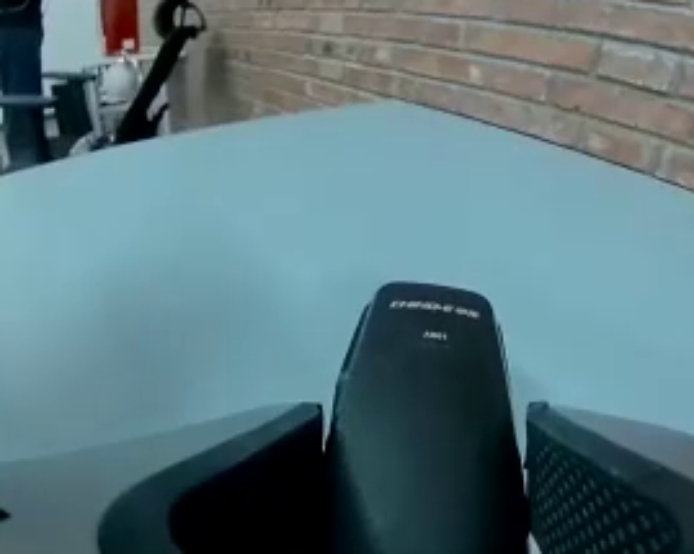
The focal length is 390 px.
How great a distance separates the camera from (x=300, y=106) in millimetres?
1100

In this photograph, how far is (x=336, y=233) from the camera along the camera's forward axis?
0.342 metres

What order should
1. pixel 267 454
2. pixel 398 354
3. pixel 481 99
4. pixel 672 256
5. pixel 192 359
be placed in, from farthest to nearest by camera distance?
pixel 481 99
pixel 672 256
pixel 192 359
pixel 398 354
pixel 267 454

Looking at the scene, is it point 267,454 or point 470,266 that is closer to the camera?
point 267,454

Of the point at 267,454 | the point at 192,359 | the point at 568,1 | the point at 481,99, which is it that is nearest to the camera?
the point at 267,454

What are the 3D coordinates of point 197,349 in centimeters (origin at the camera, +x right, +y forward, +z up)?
(-9.1, 24.3, -4.5)

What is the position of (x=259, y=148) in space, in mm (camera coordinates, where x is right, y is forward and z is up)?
(-121, 511, 169)

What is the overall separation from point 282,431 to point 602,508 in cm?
6.9

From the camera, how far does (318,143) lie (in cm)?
52.8

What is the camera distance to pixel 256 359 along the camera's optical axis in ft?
0.773

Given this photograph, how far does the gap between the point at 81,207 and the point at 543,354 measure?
0.445 m

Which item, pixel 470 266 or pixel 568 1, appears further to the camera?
pixel 568 1

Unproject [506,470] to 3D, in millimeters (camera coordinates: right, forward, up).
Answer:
(40, 96, -53)

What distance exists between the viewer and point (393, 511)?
0.091 metres

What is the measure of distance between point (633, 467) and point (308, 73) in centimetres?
113.8

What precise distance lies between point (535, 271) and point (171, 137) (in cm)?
52.4

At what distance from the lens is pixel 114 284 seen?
28.9 cm

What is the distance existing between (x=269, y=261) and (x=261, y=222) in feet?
0.199

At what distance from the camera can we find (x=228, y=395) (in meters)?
0.216

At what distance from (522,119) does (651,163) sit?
0.221 m

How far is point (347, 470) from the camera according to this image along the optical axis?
9.8cm

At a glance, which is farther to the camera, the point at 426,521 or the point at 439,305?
the point at 439,305

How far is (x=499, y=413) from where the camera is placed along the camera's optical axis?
4.08 inches
